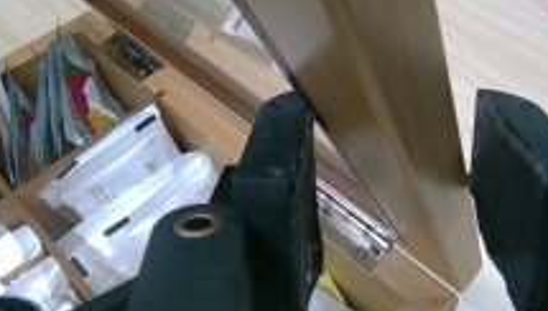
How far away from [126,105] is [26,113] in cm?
4.3

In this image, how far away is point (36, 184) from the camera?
0.750ft

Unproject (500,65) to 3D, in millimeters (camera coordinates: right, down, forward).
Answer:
(145, -57, 336)

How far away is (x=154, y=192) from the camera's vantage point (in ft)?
0.755

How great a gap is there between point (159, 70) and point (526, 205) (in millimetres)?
210

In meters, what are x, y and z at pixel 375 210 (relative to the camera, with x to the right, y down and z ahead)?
(0.037, 0.019, 0.197)

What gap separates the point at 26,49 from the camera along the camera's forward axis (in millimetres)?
279

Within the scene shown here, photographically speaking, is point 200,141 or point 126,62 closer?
point 200,141

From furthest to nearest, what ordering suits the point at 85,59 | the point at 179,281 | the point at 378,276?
the point at 85,59 → the point at 378,276 → the point at 179,281

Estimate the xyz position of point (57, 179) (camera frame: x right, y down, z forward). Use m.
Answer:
(-0.084, 0.009, 0.232)

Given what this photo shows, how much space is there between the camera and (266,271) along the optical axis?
0.075 m

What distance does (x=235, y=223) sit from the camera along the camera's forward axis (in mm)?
71

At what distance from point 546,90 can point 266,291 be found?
29.9cm

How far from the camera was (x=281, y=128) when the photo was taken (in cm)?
8.3

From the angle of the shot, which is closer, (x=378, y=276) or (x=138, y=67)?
(x=378, y=276)

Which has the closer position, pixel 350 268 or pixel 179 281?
pixel 179 281

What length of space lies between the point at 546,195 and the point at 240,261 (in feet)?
0.129

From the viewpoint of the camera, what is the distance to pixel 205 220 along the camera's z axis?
7.3 centimetres

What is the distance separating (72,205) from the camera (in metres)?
0.238

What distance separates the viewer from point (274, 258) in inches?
2.93

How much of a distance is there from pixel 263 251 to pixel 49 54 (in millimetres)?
227

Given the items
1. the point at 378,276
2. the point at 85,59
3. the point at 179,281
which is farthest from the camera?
the point at 85,59

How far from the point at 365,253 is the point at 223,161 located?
72mm
